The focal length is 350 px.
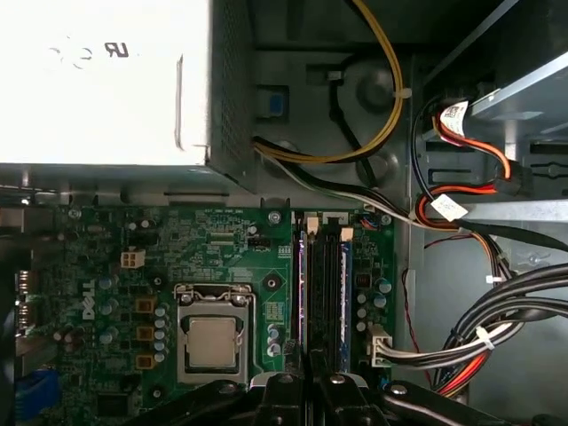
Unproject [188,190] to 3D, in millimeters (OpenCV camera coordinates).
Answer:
(-59, -17, 219)

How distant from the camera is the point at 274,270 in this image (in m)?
0.231

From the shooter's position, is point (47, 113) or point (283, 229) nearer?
point (47, 113)

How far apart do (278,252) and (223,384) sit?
0.433 ft

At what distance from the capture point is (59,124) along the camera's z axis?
0.089 m

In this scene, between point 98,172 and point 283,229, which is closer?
point 98,172

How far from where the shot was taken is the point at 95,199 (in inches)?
9.25

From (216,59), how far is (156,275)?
0.558ft

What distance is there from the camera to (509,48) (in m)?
0.143

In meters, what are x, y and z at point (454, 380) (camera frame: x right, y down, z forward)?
(0.089, 0.084, 0.181)

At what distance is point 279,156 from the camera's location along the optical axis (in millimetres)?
212

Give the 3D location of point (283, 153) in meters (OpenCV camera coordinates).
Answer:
(0.000, -0.039, 0.211)

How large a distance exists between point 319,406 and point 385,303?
13.2 centimetres

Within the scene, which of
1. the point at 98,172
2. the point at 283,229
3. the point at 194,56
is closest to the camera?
the point at 194,56

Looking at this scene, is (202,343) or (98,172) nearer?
(98,172)

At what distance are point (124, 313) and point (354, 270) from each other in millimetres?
153

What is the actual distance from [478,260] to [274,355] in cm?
15.6

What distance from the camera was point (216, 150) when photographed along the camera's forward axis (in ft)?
0.322

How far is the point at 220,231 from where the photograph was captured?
23.1 cm

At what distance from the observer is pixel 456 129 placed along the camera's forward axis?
0.173m

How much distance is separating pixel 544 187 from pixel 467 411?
211 millimetres

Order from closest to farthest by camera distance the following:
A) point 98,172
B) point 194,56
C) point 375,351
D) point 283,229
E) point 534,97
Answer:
point 194,56
point 98,172
point 534,97
point 375,351
point 283,229

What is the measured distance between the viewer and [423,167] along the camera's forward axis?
0.234 meters
